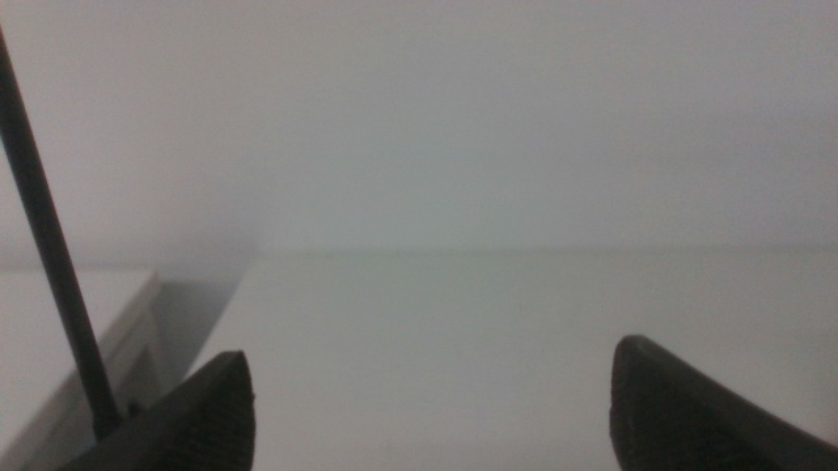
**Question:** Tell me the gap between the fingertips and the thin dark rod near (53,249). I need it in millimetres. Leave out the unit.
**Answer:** 399

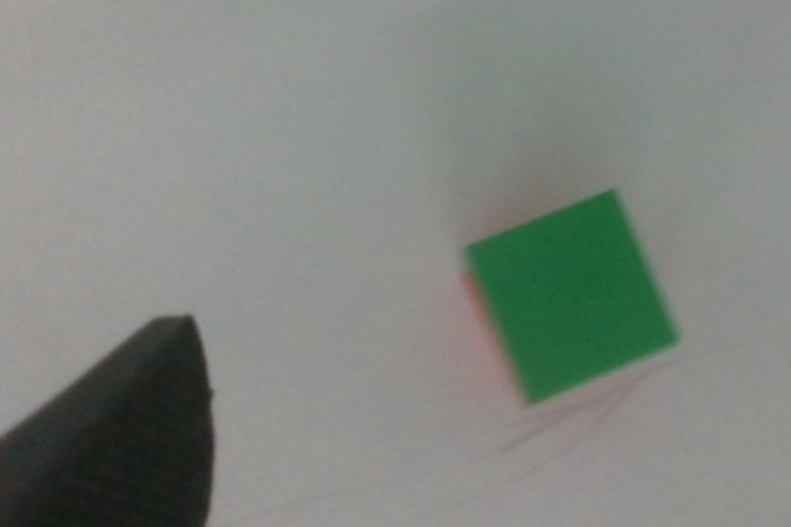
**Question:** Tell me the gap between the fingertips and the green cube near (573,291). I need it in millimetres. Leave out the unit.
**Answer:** 168

